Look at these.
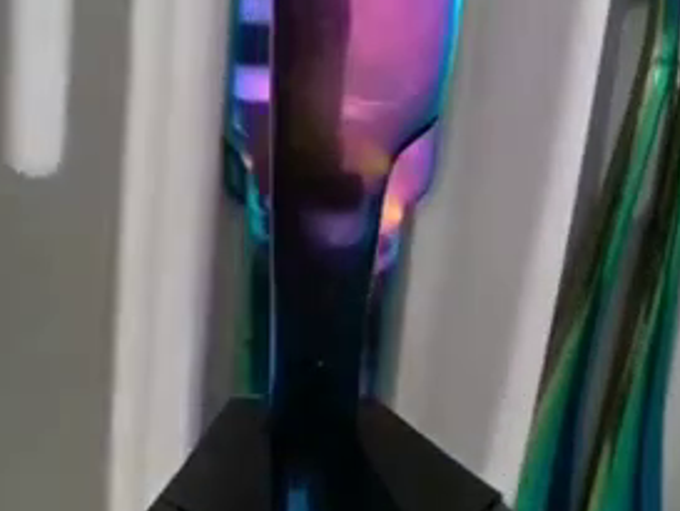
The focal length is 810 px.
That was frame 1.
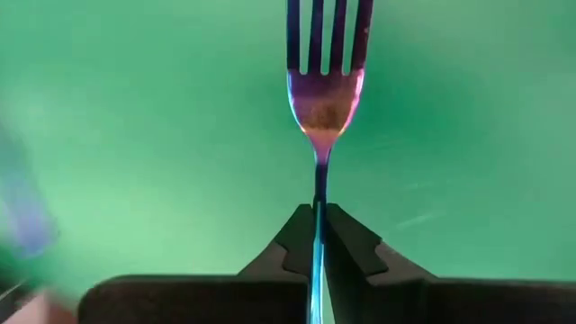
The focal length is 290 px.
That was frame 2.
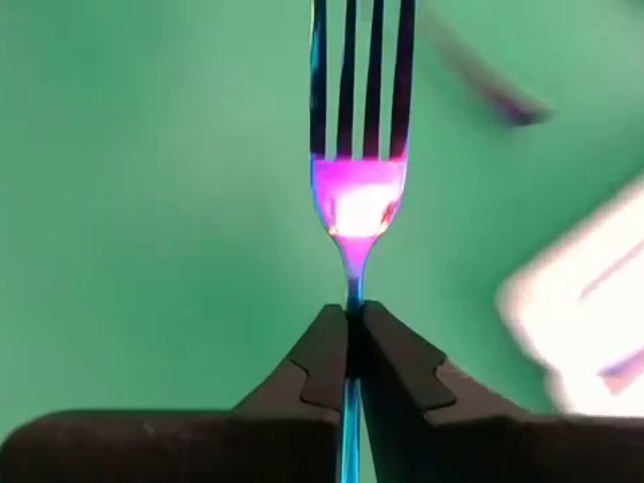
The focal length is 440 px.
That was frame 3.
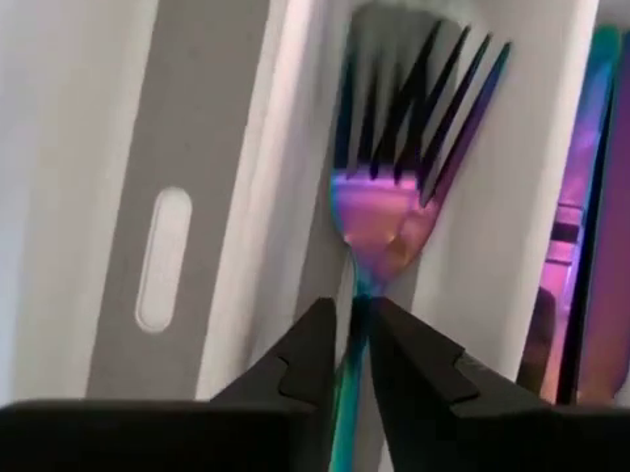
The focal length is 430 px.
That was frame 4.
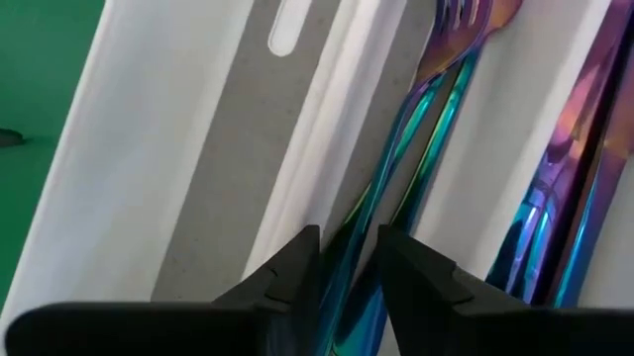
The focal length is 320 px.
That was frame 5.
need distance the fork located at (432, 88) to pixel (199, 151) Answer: ~0.094 m
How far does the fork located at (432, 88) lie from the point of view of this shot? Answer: ~0.124 m
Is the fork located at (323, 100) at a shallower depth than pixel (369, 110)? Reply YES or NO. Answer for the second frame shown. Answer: YES
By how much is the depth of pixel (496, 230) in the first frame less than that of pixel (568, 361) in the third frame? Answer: 0.072 m
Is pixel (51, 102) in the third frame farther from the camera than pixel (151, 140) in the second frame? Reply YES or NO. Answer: YES
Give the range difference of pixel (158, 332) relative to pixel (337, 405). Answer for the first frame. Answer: ~0.056 m
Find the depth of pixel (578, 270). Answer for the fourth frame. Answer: ~0.117 m
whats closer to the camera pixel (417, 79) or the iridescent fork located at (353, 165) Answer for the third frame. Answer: the iridescent fork located at (353, 165)
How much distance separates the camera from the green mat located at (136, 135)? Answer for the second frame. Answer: ~0.159 m
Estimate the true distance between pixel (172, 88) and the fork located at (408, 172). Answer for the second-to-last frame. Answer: ~0.075 m
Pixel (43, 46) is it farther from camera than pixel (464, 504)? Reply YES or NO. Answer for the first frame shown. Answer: YES
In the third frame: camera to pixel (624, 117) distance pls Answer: ~0.258 m
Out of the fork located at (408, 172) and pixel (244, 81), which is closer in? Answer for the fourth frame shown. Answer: the fork located at (408, 172)
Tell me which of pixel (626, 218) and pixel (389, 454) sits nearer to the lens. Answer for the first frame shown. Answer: pixel (389, 454)
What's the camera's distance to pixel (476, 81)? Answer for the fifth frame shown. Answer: ~0.122 m
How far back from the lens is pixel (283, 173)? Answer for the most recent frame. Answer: ~0.127 m
